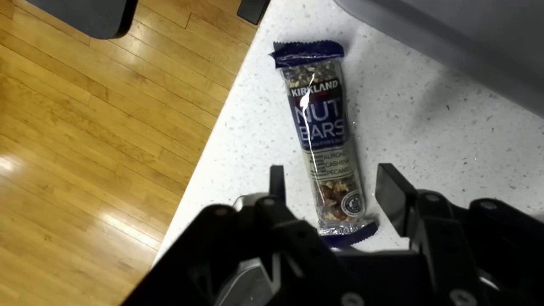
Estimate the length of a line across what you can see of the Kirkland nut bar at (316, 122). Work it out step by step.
Actual size ≈ 14.5 cm
Edge pixels: (306, 43), (332, 234)
Apparent size = √((332 − 306)² + (234 − 43)²) = 193 px
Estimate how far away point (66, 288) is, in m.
1.828
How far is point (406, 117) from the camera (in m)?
0.214
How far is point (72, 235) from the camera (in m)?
1.635
